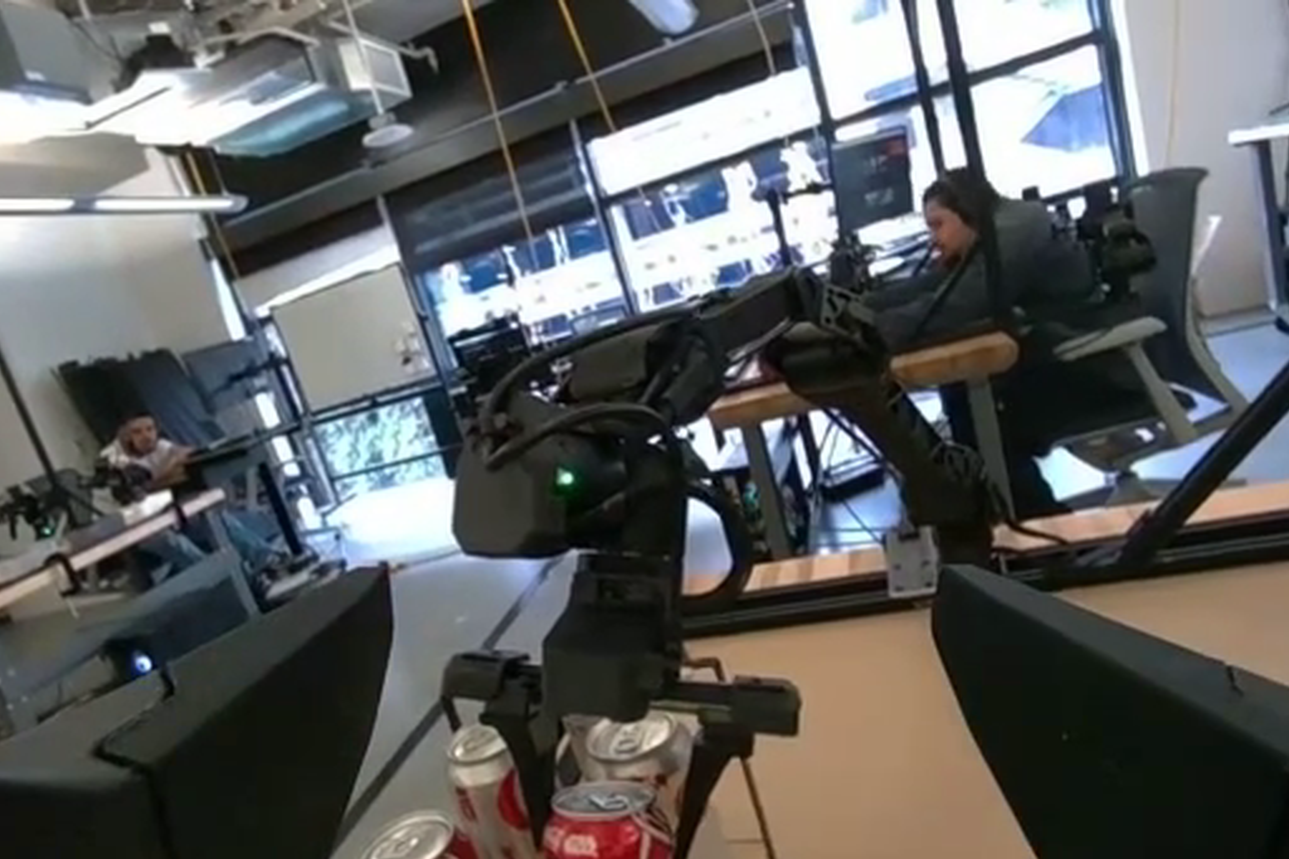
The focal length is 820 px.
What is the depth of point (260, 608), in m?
4.019
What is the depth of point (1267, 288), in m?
3.503
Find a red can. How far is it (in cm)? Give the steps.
Pixel: (610, 840)
Edges: (545, 843), (673, 843)
Size in the image = 673 - 545 = 128 px
Actual size ≈ 6.5 cm
Depth = focal length · actual size / size in the image = 820 · 6.5 / 128 = 41.6 cm
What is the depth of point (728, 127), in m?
3.845
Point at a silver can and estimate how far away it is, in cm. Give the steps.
Pixel: (638, 746)
Edges: (597, 724), (684, 776)
Size in the image = √((684 - 597)² + (776 - 724)²) = 101 px
Actual size ≈ 5.3 cm
Depth = focal length · actual size / size in the image = 820 · 5.3 / 101 = 43.0 cm
